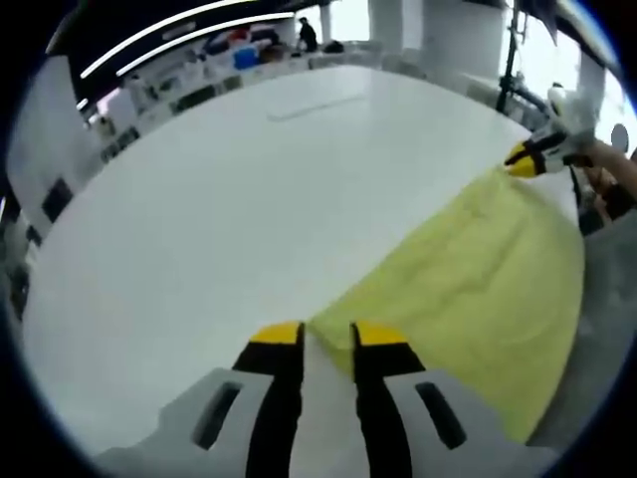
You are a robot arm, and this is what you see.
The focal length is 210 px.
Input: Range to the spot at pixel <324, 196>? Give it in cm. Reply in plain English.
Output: The distance from the camera to the spot at pixel <324, 196> is 22.0 cm.
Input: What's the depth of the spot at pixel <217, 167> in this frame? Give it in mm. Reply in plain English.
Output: From where the picture was taken, the spot at pixel <217, 167> is about 281 mm away.
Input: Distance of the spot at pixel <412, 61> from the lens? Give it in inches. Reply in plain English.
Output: The distance between the lens and the spot at pixel <412, 61> is 92.3 in.
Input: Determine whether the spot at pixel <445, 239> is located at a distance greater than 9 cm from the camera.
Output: yes
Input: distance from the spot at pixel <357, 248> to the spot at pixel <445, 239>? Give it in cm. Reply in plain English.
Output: Straight-line distance, the spot at pixel <357, 248> to the spot at pixel <445, 239>: 8.2 cm.
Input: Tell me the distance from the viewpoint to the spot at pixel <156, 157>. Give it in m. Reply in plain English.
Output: In this image, the depth of the spot at pixel <156, 157> is roughly 0.363 m.
